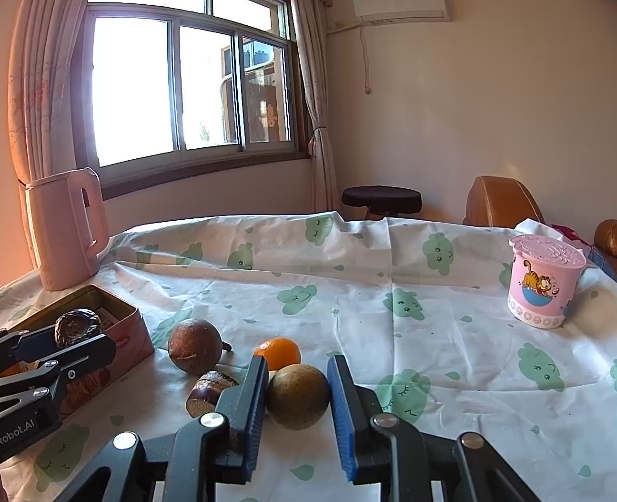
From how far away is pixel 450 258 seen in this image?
36.1 centimetres

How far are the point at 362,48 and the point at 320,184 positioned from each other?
1.340 metres

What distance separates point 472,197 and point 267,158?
1364 mm

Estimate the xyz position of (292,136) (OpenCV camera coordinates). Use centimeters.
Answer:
(-11.8, -93.5, 225.5)

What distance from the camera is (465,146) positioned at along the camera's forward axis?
1991mm

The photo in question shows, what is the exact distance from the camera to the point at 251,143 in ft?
6.233

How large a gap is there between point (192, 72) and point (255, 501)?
192.4cm

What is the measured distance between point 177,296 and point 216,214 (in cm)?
138.4

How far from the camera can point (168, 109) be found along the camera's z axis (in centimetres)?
135.7

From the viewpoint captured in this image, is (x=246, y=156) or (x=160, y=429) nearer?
(x=160, y=429)

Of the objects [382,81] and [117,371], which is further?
[382,81]

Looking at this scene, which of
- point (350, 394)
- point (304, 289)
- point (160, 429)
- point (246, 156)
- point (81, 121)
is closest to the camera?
point (350, 394)

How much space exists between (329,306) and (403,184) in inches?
89.21

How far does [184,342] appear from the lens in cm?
20.6

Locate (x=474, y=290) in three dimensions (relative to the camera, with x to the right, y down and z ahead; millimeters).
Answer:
(216, 45, 334)

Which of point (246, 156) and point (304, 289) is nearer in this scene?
point (304, 289)

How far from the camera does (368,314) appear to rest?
29.6cm

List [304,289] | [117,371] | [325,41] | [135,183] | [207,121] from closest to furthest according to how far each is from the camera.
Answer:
1. [117,371]
2. [304,289]
3. [135,183]
4. [207,121]
5. [325,41]

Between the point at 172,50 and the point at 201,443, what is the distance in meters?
1.819

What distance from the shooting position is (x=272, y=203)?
2073 millimetres

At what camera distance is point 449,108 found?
1958 millimetres

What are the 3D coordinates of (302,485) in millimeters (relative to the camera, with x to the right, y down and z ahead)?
(-2, 133, 128)

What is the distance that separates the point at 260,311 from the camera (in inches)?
12.50
